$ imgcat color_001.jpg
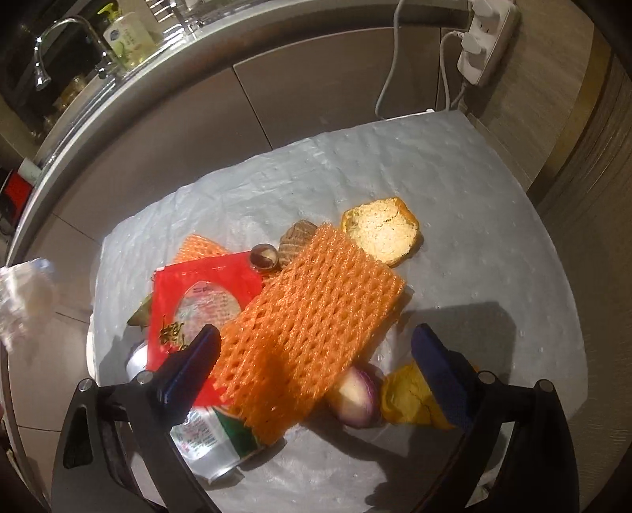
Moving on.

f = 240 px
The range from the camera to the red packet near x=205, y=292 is 18 centimetres.
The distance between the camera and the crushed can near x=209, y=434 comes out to 11 centimetres.
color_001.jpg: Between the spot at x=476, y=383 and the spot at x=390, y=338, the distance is 10 centimetres.
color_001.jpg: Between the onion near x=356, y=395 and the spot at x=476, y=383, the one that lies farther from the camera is the onion near x=356, y=395.
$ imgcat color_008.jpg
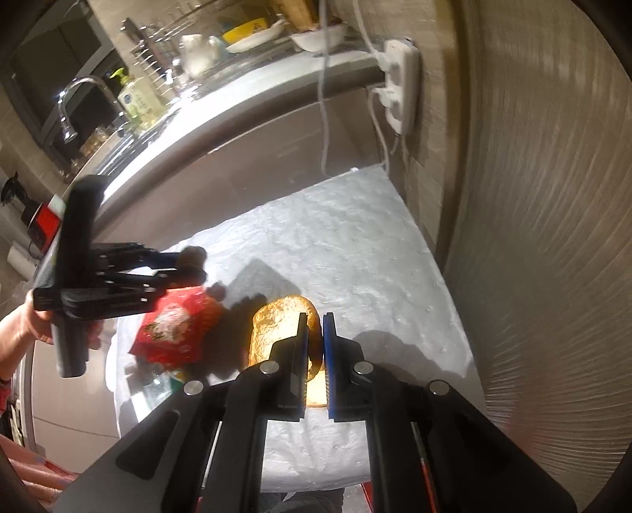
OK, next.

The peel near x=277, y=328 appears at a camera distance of 13 centimetres.
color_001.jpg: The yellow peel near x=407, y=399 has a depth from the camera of 12 centimetres.
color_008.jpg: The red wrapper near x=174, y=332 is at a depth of 26 centimetres.
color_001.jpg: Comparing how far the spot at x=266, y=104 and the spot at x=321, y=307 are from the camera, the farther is the spot at x=266, y=104.
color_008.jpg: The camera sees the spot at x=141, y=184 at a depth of 37 centimetres.
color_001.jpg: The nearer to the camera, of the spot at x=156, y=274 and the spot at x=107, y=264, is the spot at x=156, y=274.
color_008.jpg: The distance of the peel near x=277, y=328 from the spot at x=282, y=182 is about 38 centimetres.
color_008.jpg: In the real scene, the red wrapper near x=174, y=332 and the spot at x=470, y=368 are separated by 34 centimetres, point to point.
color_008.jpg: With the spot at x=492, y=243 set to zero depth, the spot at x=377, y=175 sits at 13 centimetres.
